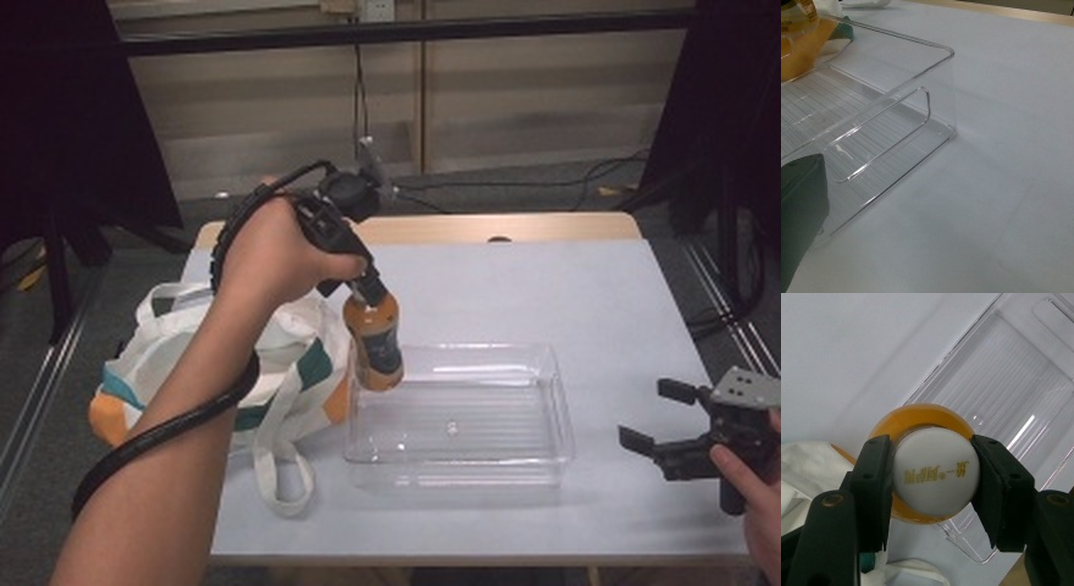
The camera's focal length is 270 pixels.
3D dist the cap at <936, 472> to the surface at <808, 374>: 27 centimeters.
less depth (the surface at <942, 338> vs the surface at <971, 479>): The surface at <971, 479>.
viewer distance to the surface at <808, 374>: 30 centimeters.
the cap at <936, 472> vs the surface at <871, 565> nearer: The cap at <936, 472>.
